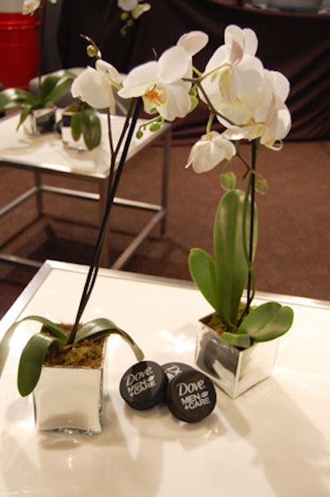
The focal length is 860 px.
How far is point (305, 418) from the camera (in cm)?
127.4
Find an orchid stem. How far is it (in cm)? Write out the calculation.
Pixel: (104, 224)
Edges: (71, 343), (139, 100)
Span in the image = sqrt((139 - 71)**2 + (343 - 100)**2) = 252 px
Physical span ~ 34.8 cm
Distance from the camera = focal length * physical span / span in the image = 860 * 34.8 / 252 = 118.8 cm
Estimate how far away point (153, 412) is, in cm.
127.3
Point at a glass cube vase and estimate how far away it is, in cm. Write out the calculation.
Pixel: (70, 399)
Edges: (35, 419), (102, 379)
Span in the image = sqrt((102 - 35)**2 + (419 - 379)**2) = 78 px
Physical span ~ 10.9 cm
Distance from the camera = focal length * physical span / span in the image = 860 * 10.9 / 78 = 120.2 cm
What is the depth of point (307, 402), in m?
1.30
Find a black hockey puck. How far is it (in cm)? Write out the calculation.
Pixel: (190, 396)
Edges: (190, 422), (192, 369)
Span in the image = sqrt((192 - 190)**2 + (422 - 369)**2) = 53 px
Physical span ~ 7.7 cm
Distance from the camera = focal length * physical span / span in the image = 860 * 7.7 / 53 = 124.9 cm
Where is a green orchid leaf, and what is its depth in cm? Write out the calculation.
Pixel: (232, 252)
Edges: (230, 325), (235, 189)
Span in the image = sqrt((235 - 230)**2 + (325 - 189)**2) = 136 px
Physical span ~ 20.7 cm
Distance from the camera = focal length * physical span / span in the image = 860 * 20.7 / 136 = 130.9 cm
